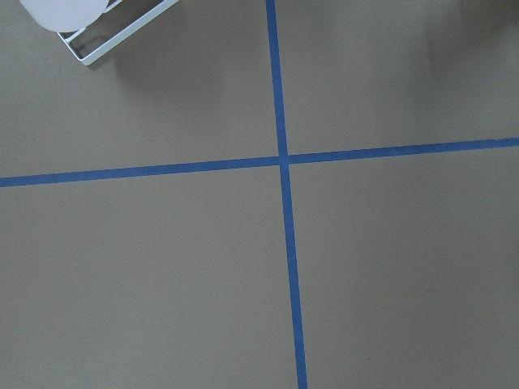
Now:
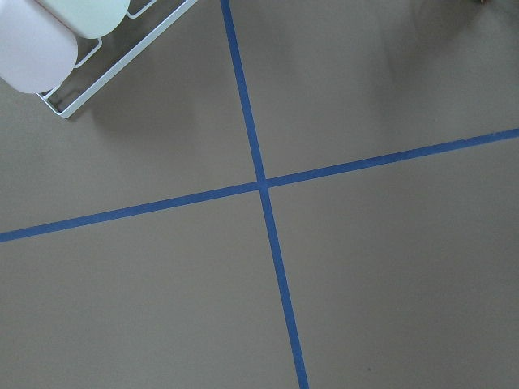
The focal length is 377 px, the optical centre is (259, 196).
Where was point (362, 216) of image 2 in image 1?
[382, 205]
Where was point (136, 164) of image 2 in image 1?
[155, 123]
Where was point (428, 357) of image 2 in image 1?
[429, 354]
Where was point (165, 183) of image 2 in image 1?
[183, 146]
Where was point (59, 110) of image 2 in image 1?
[80, 56]
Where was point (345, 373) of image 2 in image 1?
[344, 360]
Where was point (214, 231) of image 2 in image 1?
[228, 202]
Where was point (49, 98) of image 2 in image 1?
[72, 42]
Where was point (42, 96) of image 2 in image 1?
[64, 39]
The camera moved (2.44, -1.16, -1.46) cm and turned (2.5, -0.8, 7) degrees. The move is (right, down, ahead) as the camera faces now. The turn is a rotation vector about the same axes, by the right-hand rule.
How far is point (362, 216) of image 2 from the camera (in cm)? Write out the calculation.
Same point in image 1: (382, 205)
Lens distortion: small
With the camera's turn undone = (382, 205) rotated by (-2.5, 0.8, -7) degrees = (389, 206)
Shift in x = 389 - 362 = 27 px
Pixels from centre = 389 - 259 = 130 px
Depth = (focal length * move right - pixels from centre * move ahead) / shift = (377 * 2.44 - 130 * (-1.46)) / 27 = (919.88 - (-189.8)) / 27 = 1109.68 / 27 = 41.1 cm
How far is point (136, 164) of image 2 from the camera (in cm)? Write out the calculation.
Same point in image 1: (155, 123)
Lens distortion: small
With the camera's turn undone = (155, 123) rotated by (-2.5, 0.8, -7) degrees = (154, 153)
Shift in x = 154 - 136 = 18 px
Pixels from centre = 154 - 259 = -105 px
Depth = (focal length * move right - pixels from centre * move ahead) / shift = (377 * 2.44 - (-105) * (-1.46)) / 18 = (919.88 - 153.3) / 18 = 766.58 / 18 = 42.6 cm
